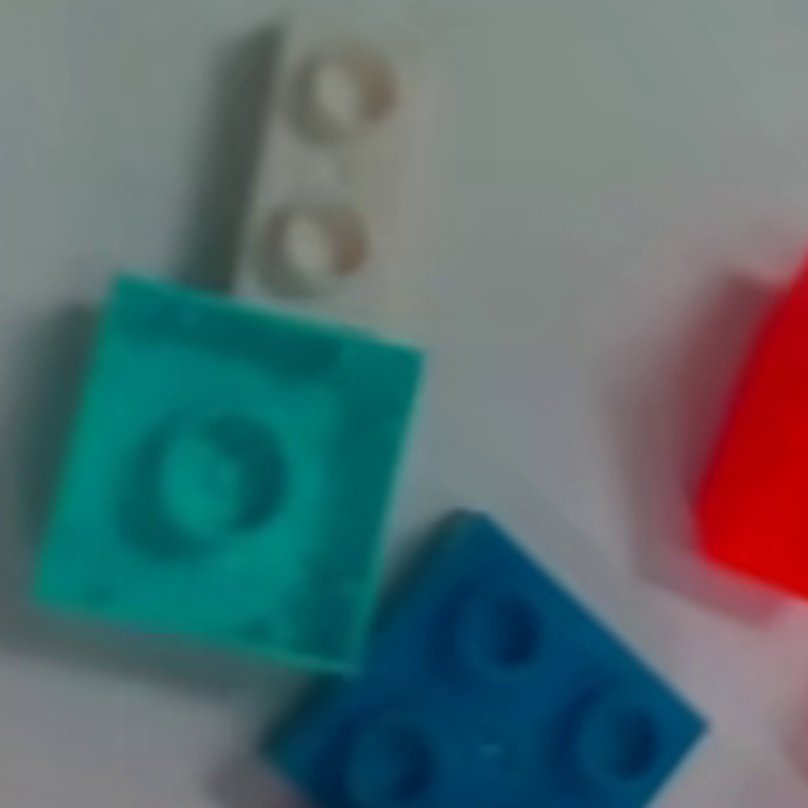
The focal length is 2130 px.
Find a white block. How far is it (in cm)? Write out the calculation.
Location: (323, 250)
Edge pixels: (314, 318), (371, 33)
Size in pixels = sqrt((371 - 314)**2 + (318 - 33)**2) = 291 px
True size ~ 2.9 cm
Depth = focal length * true size / size in pixels = 2130 * 2.9 / 291 = 21.2 cm
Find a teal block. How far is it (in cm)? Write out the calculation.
Location: (239, 442)
Edge pixels: (192, 638), (269, 312)
Size in pixels = sqrt((269 - 192)**2 + (638 - 312)**2) = 335 px
True size ~ 3.2 cm
Depth = focal length * true size / size in pixels = 2130 * 3.2 / 335 = 20.3 cm
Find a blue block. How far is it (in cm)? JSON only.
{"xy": [494, 743], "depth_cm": 20.6}
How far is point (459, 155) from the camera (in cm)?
22.4
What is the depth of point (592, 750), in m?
0.207
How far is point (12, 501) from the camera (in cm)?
20.9
